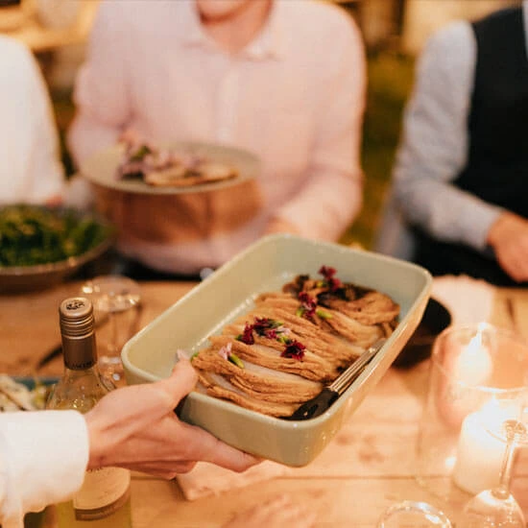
From the camera, how far is the slice of meat at (276,360)? Answer: 957 mm
what is distance of the cream napkin at (225,478) to the camera Answer: 998 mm
